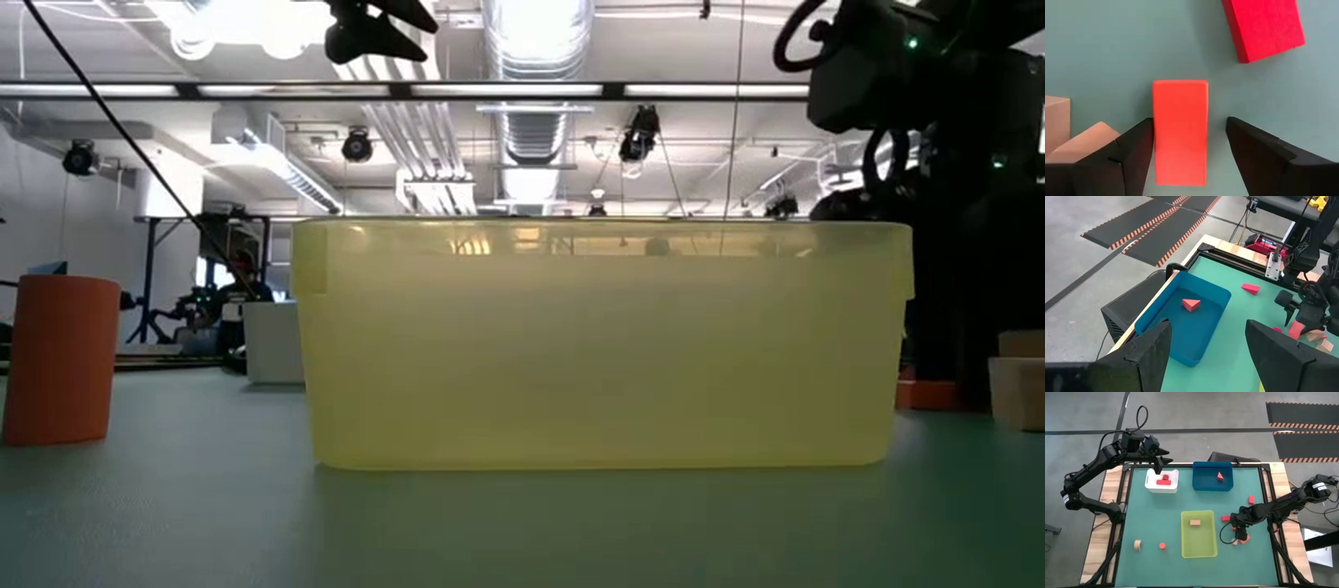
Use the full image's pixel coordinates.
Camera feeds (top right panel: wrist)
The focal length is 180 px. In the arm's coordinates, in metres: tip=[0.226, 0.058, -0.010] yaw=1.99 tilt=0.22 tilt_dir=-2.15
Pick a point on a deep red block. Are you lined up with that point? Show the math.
Deep red block: pixel (1264, 27)
Going straight down, the gripper lands at: (1196, 126)
Gap right in the picture ≈ 0.033 m
Gap up in the picture ≈ 0.057 m
Picture right, in the arm's axes = (cos(yaw), sin(yaw)) = (cos(1.99), sin(1.99)) = (-0.407, 0.913)
Picture up, in the arm's axes = (-sin(yaw), cos(yaw)) = (-0.913, -0.407)
Move = gap right · picture right + gap up · picture up = 0.033 · (-0.407, 0.913) + 0.057 · (-0.913, -0.407) = (-0.065, 0.007) m
Goal = tip + move = (0.226, 0.058) + (-0.065, 0.007) = (0.161, 0.065) m
Length of the move = √((-0.065)² + 0.007²) = 0.065 m
Lined up (within 0.02 m)? 0.065 ≥ 0.02, so no
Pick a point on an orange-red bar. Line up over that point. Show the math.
Orange-red bar: pixel (1180, 131)
Going straight down, the gripper lands at: (1196, 126)
Gap right in the picture ≈ -0.008 m
Gap up in the picture ≈ 0.001 m
Picture right, in the arm's axes = (cos(yaw), sin(yaw)) = (cos(1.99), sin(1.99)) = (-0.407, 0.913)
Picture up, in the arm's axes = (-sin(yaw), cos(yaw)) = (-0.913, -0.407)
Move = gap right · picture right + gap up · picture up = -0.008 · (-0.407, 0.913) + 0.001 · (-0.913, -0.407) = (0.002, -0.008) m
Goal = tip + move = (0.226, 0.058) + (0.002, -0.008) = (0.228, 0.050) m
Length of the move = √(0.002² + (-0.008)²) = 0.008 m
Lined up before the move (within 0.02 m)? 0.008 < 0.02, so yes
